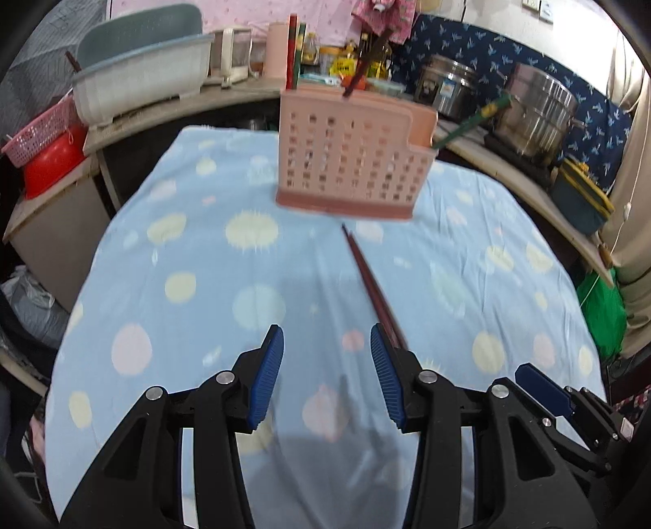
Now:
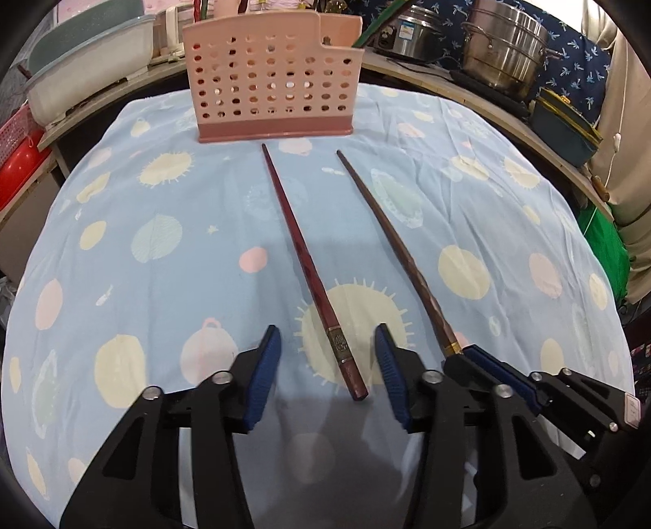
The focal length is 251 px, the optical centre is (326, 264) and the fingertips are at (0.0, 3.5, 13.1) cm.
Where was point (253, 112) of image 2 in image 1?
[336, 191]
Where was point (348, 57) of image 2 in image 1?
[424, 157]
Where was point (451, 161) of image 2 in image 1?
[486, 252]
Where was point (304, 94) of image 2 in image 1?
[383, 183]
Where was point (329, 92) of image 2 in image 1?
[403, 185]
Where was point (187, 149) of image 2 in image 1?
[268, 211]
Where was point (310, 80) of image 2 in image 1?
[391, 172]
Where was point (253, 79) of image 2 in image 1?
[343, 162]
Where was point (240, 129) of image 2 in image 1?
[319, 202]
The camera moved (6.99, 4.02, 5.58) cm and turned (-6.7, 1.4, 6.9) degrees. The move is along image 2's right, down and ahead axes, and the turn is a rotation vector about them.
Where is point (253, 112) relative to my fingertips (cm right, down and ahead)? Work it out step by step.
Match in image 1: (336, 191)
Lens distortion: too large to triangulate
Estimated depth ~ 22.6 cm
Right of the camera ~ -7.8 cm
Down from the camera ~ -16.3 cm
Offset = (right, down, depth) - fingertips = (-7.8, -16.3, 22.6) - (0.0, 3.5, 13.1) = (-7.8, -19.8, 9.5) cm
Between the fingers? no
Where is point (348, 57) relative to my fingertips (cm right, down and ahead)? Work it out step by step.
Match in image 1: (424, 157)
Lens distortion: too large to triangulate
Estimated depth ~ 18.6 cm
Right of the camera ~ 2.2 cm
Down from the camera ~ -20.6 cm
Offset = (right, down, depth) - fingertips = (2.2, -20.6, 18.6) - (0.0, 3.5, 13.1) = (2.2, -24.1, 5.5) cm
Between the fingers? no
